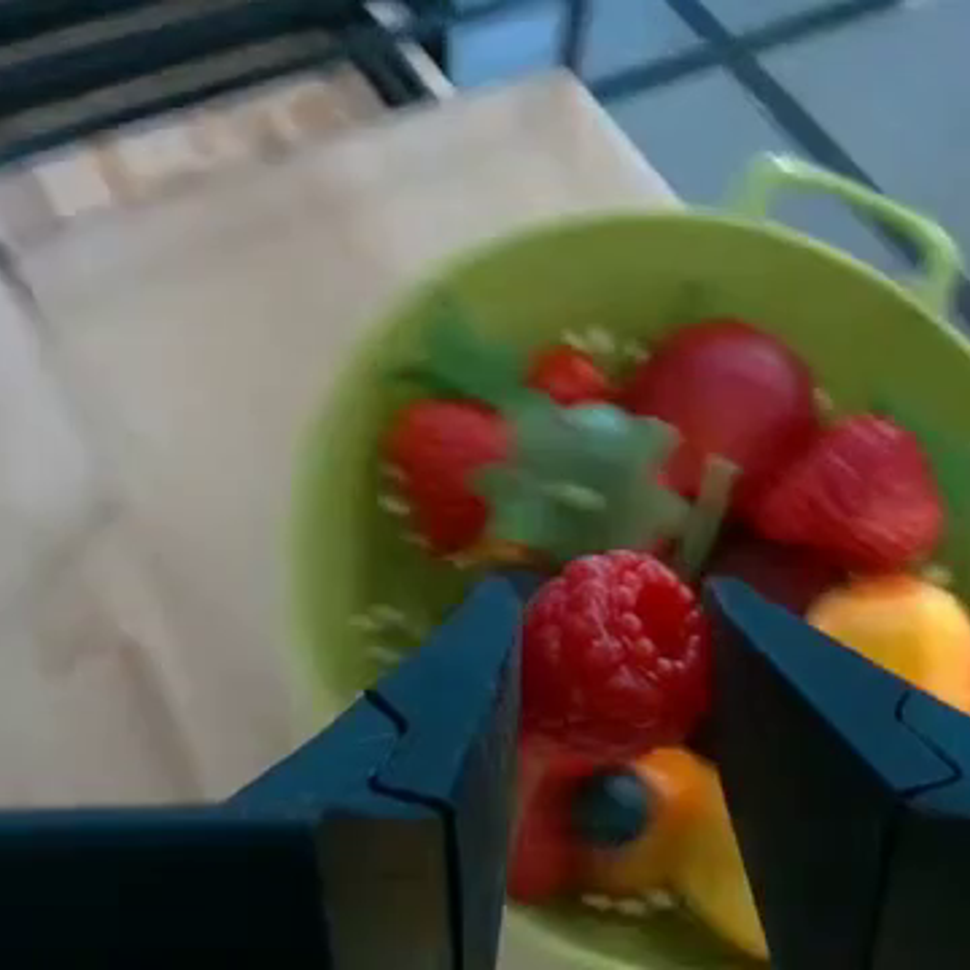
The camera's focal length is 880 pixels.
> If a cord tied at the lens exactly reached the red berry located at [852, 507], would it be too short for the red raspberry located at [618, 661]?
no
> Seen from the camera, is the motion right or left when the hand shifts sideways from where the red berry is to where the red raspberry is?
left
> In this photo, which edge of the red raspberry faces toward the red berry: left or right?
right
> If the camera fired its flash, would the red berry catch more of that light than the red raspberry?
no
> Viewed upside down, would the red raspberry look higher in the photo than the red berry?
yes
